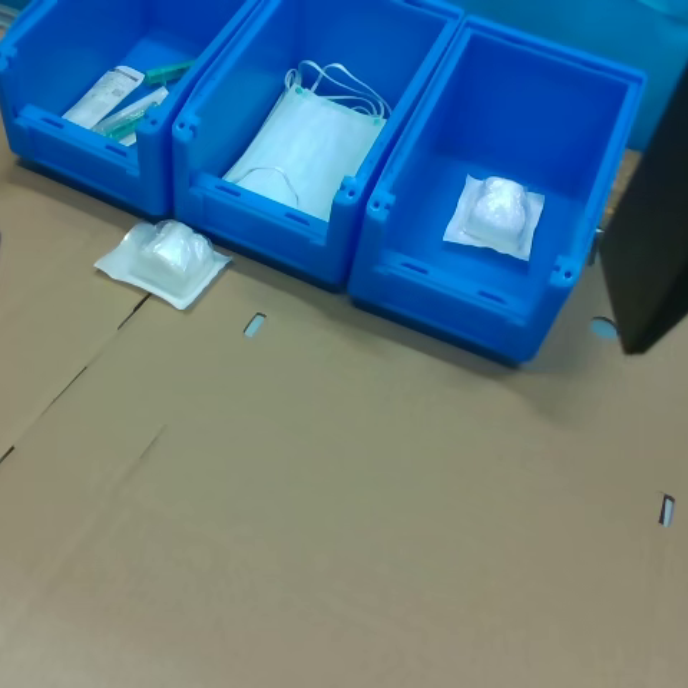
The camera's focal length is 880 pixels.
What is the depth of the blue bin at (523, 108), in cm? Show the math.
Real size ~ 25.5 cm
Edges: (440, 337), (542, 41)
Apparent size = sqrt((542 - 440)**2 + (337 - 41)**2) = 313 px
Depth = focal length * real size / apparent size = 880 * 25.5 / 313 = 71.7 cm
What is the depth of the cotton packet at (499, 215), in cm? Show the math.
Real size ~ 6.7 cm
Edges: (458, 205), (536, 224)
Apparent size = sqrt((536 - 458)**2 + (224 - 205)**2) = 80 px
Depth = focal length * real size / apparent size = 880 * 6.7 / 80 = 73.7 cm
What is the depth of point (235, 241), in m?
0.712
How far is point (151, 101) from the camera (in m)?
0.807
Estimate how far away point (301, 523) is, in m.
0.563
